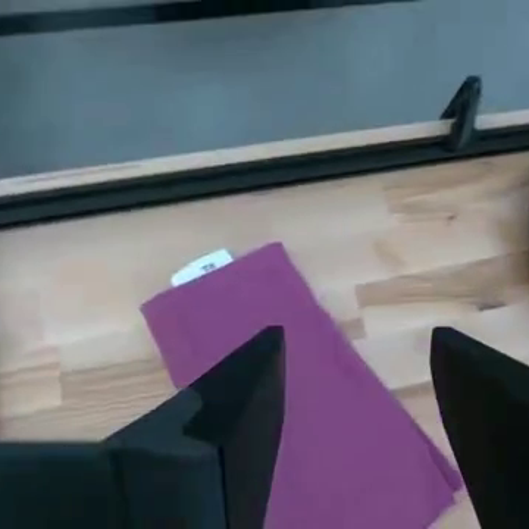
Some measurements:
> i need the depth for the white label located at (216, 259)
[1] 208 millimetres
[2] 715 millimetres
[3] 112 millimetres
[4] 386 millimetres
[4]
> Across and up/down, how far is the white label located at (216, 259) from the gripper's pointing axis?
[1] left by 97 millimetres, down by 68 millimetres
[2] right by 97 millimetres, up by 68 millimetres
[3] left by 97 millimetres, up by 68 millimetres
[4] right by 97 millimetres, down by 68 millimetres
[1]
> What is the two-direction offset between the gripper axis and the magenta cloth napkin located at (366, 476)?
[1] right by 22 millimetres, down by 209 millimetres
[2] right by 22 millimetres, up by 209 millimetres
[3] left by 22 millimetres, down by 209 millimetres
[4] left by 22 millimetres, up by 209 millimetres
[1]
